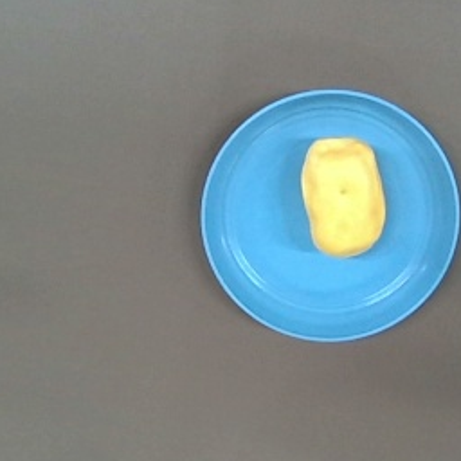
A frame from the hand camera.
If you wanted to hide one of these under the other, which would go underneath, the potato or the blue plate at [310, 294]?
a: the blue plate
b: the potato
b
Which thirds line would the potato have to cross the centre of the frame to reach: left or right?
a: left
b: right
a
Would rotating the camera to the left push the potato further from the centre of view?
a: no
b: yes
b
